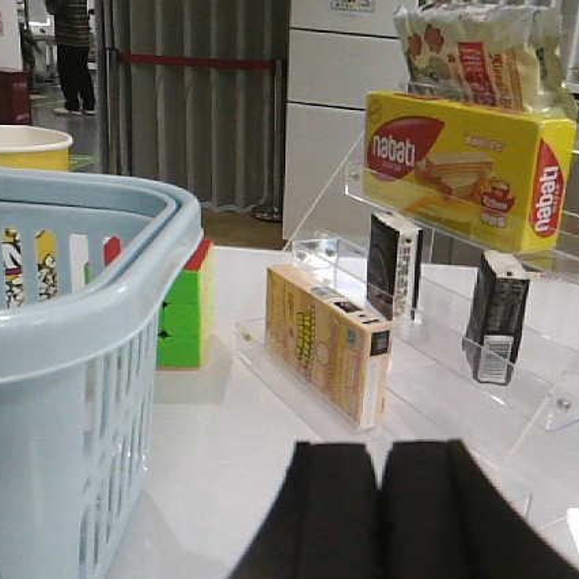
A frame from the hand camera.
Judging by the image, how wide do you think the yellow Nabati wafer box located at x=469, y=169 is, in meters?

0.092

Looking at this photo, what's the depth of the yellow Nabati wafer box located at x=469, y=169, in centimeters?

48.7

